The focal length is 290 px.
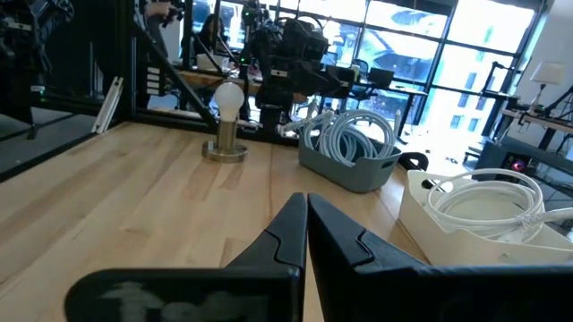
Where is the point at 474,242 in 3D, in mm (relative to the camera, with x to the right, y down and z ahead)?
(215, 93, 331)

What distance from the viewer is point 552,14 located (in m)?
3.19

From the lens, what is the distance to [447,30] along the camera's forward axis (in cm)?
366.4

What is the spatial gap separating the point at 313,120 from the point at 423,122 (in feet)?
12.65

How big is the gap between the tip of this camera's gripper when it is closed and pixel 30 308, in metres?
0.28

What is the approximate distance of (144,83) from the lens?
2.452ft

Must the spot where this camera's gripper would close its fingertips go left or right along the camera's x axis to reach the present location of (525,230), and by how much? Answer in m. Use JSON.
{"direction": "right", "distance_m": 0.268}

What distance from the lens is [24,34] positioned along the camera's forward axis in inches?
27.55

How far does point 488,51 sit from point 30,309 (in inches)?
184.78

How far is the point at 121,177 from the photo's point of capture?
1.540ft

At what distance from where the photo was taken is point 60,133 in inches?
23.13

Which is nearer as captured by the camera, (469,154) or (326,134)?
(326,134)

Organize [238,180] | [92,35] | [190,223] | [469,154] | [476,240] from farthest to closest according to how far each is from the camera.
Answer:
[469,154] > [92,35] > [238,180] > [190,223] > [476,240]

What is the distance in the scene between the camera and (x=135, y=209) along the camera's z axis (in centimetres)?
40.1

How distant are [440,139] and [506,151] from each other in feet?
3.48

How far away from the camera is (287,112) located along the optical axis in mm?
730

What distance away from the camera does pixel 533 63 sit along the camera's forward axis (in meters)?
3.26

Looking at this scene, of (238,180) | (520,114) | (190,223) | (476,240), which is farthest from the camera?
(520,114)

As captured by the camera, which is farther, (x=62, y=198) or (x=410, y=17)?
(x=410, y=17)

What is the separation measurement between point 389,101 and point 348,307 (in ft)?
13.58

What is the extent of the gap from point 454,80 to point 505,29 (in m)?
0.81

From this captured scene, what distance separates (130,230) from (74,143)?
0.31 meters

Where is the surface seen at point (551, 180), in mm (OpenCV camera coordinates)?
(2576, 188, 2810)

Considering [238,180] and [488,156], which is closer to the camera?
[238,180]

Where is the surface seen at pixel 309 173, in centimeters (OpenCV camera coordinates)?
(5.0, 2.5, 61.3)

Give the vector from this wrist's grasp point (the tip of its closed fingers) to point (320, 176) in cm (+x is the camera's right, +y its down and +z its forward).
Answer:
(6.3, 1.4, 49.4)

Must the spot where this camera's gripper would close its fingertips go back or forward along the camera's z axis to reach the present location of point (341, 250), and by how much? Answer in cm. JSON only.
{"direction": "back", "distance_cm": 4.2}
